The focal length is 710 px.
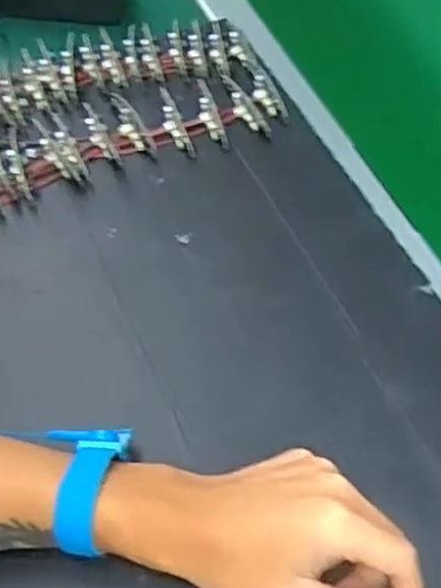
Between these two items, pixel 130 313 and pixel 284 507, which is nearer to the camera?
pixel 284 507

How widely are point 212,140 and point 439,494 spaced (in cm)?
31.1

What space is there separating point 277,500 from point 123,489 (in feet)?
0.25

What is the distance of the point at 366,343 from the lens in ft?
1.50

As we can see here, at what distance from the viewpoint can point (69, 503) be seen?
349mm

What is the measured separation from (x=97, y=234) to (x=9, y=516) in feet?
0.70

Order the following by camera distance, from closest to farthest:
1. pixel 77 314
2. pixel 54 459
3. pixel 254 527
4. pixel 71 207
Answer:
pixel 254 527 → pixel 54 459 → pixel 77 314 → pixel 71 207

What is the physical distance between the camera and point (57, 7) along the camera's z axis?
0.66 meters

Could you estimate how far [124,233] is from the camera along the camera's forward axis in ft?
1.64

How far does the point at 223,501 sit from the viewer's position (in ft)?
1.13

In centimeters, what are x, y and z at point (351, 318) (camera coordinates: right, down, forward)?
(8.8, 1.6, 46.8)

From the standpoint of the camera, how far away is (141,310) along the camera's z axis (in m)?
0.47

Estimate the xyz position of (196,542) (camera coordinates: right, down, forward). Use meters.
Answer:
(-0.011, 0.117, 0.333)

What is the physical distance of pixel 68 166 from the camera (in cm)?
51.9

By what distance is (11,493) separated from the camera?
13.74 inches

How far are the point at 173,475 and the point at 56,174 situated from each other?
0.26 meters

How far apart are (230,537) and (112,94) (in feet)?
1.19

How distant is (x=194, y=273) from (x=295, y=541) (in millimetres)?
214

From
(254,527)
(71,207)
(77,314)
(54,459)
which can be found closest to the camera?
(254,527)

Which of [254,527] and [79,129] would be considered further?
[79,129]

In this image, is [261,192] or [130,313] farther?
[261,192]

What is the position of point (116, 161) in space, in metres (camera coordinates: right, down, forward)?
(-0.078, -0.100, 0.539)

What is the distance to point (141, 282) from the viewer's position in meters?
0.48
